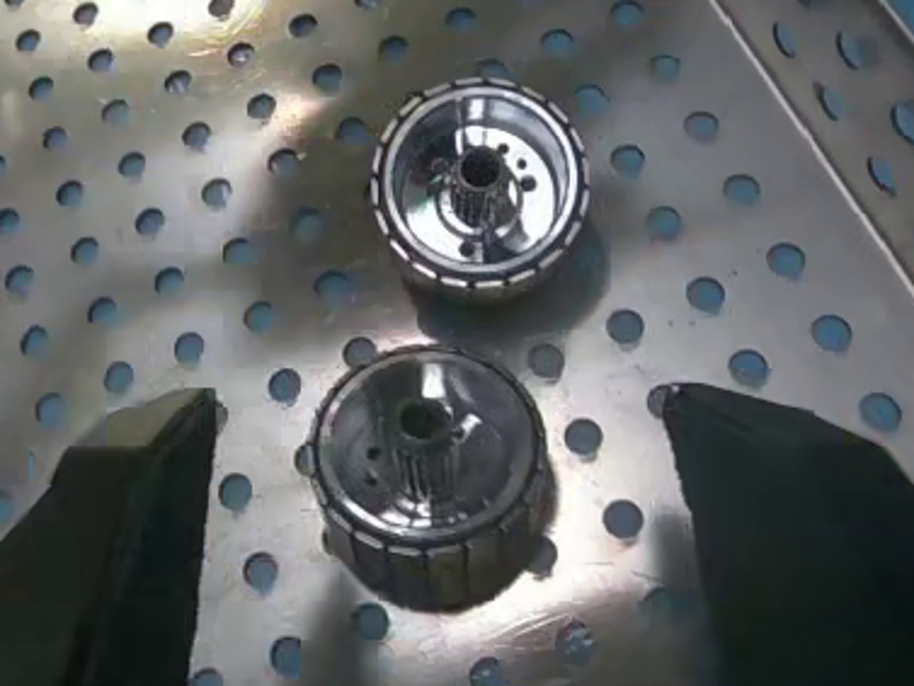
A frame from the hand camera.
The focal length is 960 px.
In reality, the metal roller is 3.6 centimeters wide.
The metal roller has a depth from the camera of 14.9 centimeters.
